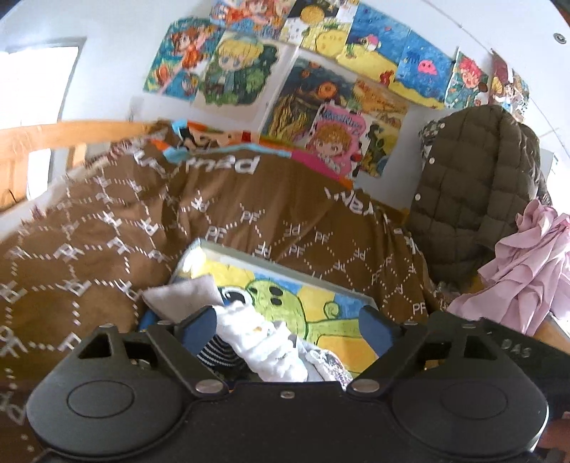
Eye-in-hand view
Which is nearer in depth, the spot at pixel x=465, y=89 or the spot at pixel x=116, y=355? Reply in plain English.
The spot at pixel x=116, y=355 is closer.
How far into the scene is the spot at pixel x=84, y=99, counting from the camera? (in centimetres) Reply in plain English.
Close to 85.2 cm.
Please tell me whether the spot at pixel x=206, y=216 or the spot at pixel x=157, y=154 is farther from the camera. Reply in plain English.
The spot at pixel x=157, y=154.
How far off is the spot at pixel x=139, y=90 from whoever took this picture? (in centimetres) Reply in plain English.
88.1 cm, roughly.
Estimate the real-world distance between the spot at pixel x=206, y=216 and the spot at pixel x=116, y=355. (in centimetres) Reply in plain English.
Close to 45.5 cm.
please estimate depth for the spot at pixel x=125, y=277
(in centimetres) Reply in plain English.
Somewhere near 28.5 cm.
